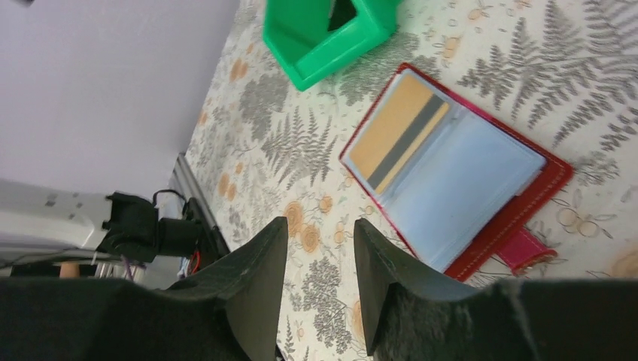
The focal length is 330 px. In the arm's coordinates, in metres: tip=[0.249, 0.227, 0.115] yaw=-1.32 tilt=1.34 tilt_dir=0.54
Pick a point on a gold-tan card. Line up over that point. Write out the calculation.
Gold-tan card: pixel (393, 131)
Where the gripper would land: (440, 244)
Gap right in the image ~ -0.028 m
Gap up in the image ~ 0.093 m
Image right, in the arm's axes = (cos(yaw), sin(yaw)) = (cos(-1.32), sin(-1.32)) = (0.248, -0.969)
Image up, in the arm's axes = (-sin(yaw), cos(yaw)) = (0.969, 0.248)
Move = gap right * image right + gap up * image up = -0.028 * (0.248, -0.969) + 0.093 * (0.969, 0.248) = (0.083, 0.050) m
New position = tip + move = (0.249, 0.227) + (0.083, 0.050) = (0.332, 0.277) m
Length of the move = sqrt(0.083**2 + 0.050**2) = 0.097 m
Already lined up (within 0.02 m)? 0.097 >= 0.02, so no
